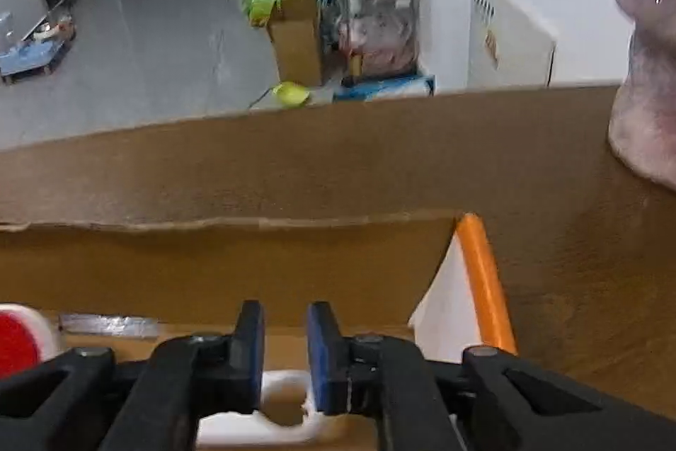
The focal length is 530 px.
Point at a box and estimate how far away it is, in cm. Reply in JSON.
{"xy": [295, 18], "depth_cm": 189.0}
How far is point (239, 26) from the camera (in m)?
2.617
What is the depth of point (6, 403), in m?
0.070
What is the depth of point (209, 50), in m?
2.419
